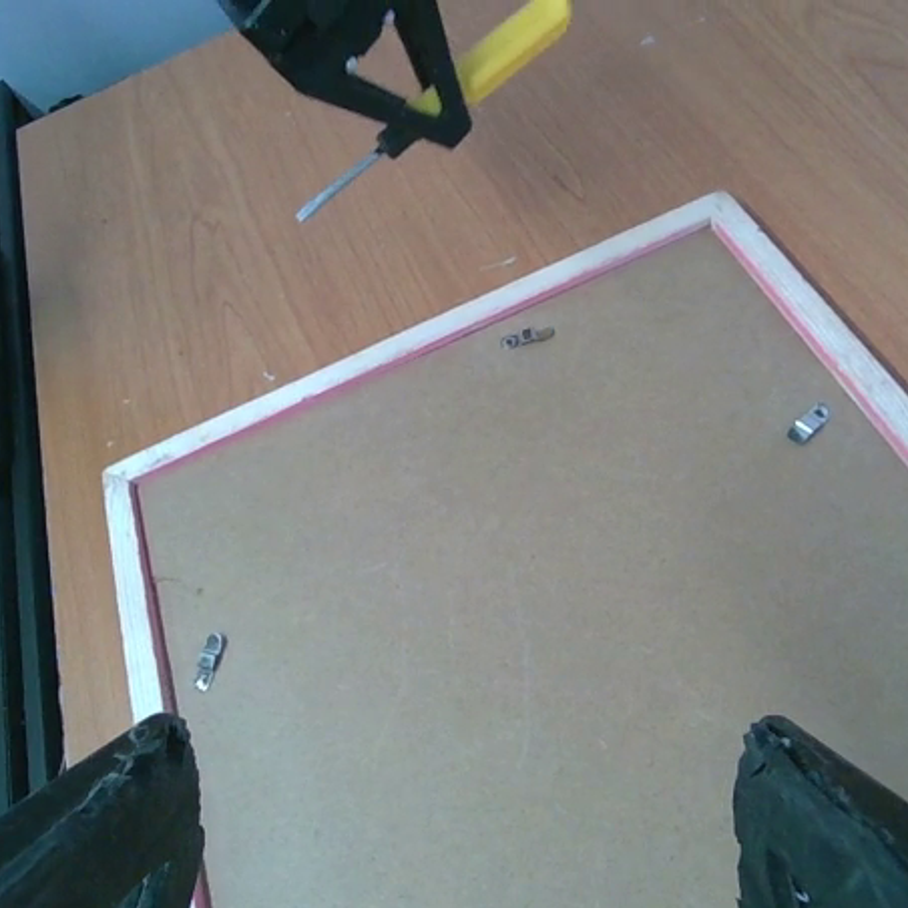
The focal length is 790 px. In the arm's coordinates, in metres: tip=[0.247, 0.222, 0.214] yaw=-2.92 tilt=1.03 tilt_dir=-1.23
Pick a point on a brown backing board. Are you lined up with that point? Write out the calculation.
Brown backing board: pixel (515, 587)
Going straight down, the gripper lands at: (581, 873)
Offset right in the picture ≈ -0.019 m
Offset up in the picture ≈ 0.106 m
Picture right, in the arm's axes = (cos(yaw), sin(yaw)) = (cos(-2.92), sin(-2.92)) = (-0.976, -0.220)
Picture up, in the arm's axes = (-sin(yaw), cos(yaw)) = (0.220, -0.976)
Move = offset right · picture right + offset up · picture up = -0.019 · (-0.976, -0.220) + 0.106 · (0.220, -0.976) = (0.042, -0.099) m
Goal = tip + move = (0.247, 0.222) + (0.042, -0.099) = (0.289, 0.123) m
Distance to move = √(0.042² + (-0.099)²) = 0.108 m
Lined up (within 0.02 m)? 0.108 ≥ 0.02, so no
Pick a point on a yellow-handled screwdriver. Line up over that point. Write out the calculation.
Yellow-handled screwdriver: pixel (519, 29)
Going straight down, the gripper lands at: (581, 873)
Offset right in the picture ≈ 0.006 m (measured in the arm's xy plane; from this camera angle, the point appears left of the landing spot)
Offset up in the picture ≈ 0.311 m
Picture right, in the arm's axes = (cos(yaw), sin(yaw)) = (cos(-2.92), sin(-2.92)) = (-0.976, -0.220)
Picture up, in the arm's axes = (-sin(yaw), cos(yaw)) = (0.220, -0.976)
Move = offset right · picture right + offset up · picture up = 0.006 · (-0.976, -0.220) + 0.311 · (0.220, -0.976) = (0.063, -0.305) m
Goal = tip + move = (0.247, 0.222) + (0.063, -0.305) = (0.310, -0.083) m
Distance to move = √(0.063² + (-0.305)²) = 0.311 m
Lined up already (within 0.02 m)? 0.311 ≥ 0.02, so no
